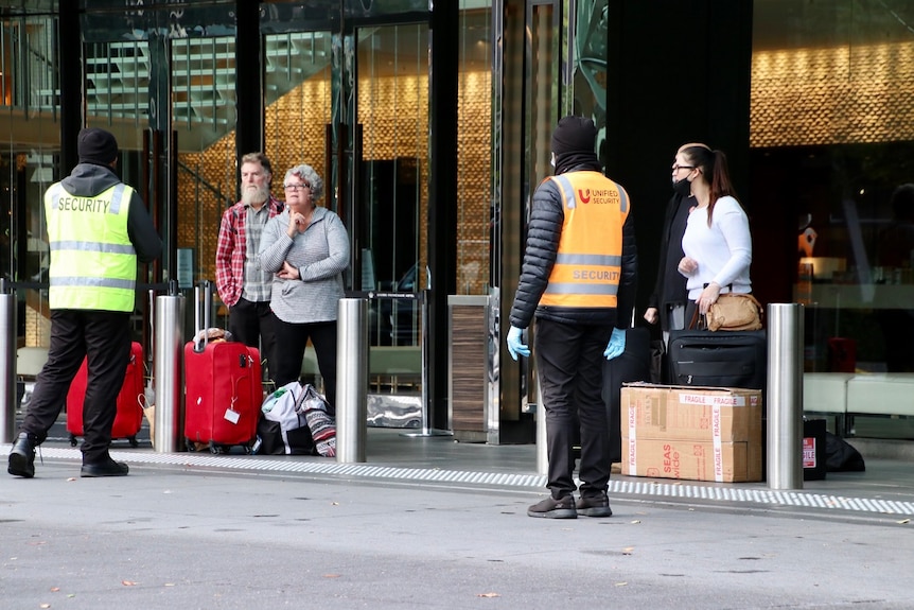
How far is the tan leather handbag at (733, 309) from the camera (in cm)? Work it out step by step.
Edges: (705, 315), (761, 314)
Actual size ≈ 29.5 cm
Size in the image = √((761 − 705)² + (315 − 314)²) = 56 px
Focal length ≈ 3110 px
Depth = focal length × actual size / size in the image = 3110 × 29.5 / 56 = 1638.3 cm
